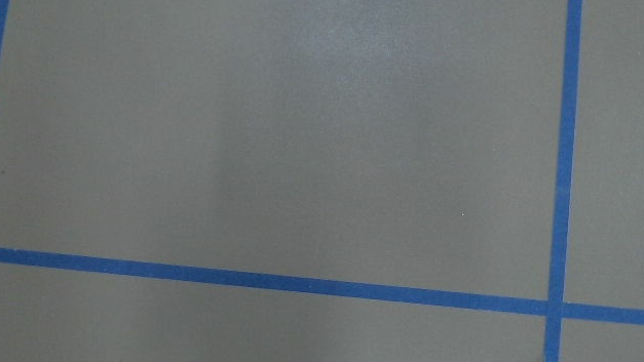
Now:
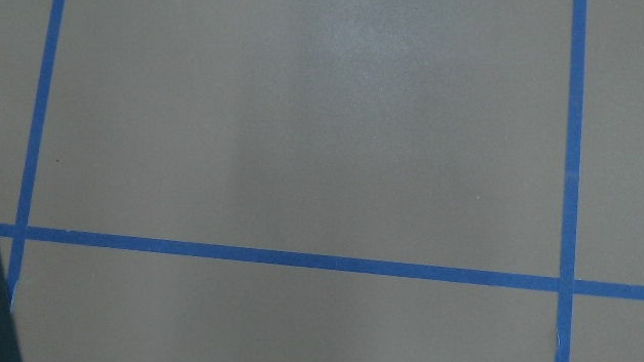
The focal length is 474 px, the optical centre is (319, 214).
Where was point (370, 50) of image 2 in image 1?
[348, 53]
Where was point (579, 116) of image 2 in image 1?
[572, 128]
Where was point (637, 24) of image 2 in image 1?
[634, 28]
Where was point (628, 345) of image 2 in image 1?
out of view
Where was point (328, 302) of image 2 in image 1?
[301, 327]
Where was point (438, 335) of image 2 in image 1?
out of view
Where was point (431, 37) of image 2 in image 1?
[415, 39]
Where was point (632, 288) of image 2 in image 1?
[623, 312]
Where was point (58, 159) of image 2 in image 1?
[3, 169]
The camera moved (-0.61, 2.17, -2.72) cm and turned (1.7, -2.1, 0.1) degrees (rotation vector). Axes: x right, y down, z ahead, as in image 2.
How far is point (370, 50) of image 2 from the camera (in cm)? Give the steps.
Match in image 1: (348, 53)
Lens distortion: small
Corrected for the turn = (348, 53) rotated by (-1.7, 2.1, -0.1) degrees = (365, 68)
Shift in y = 68 - 50 = 18 px
Pixels from centre = 68 - 214 = -146 px
Depth = (focal length × move down - pixels from centre × move ahead) / shift = (474 × 2.17 - (-146) × (-2.72)) / 18 = (1028.58 - 397.12) / 18 = 631.46 / 18 = 35.1 cm
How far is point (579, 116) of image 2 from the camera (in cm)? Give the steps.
Match in image 1: (572, 128)
Lens distortion: small
Corrected for the turn = (572, 128) rotated by (-1.7, 2.1, -0.1) degrees = (593, 140)
Shift in y = 140 - 116 = 24 px
Pixels from centre = 140 - 214 = -74 px
Depth = (focal length × move down - pixels from centre × move ahead) / shift = (474 × 2.17 - (-74) × (-2.72)) / 24 = (1028.58 - 201.28) / 24 = 827.3 / 24 = 34.5 cm
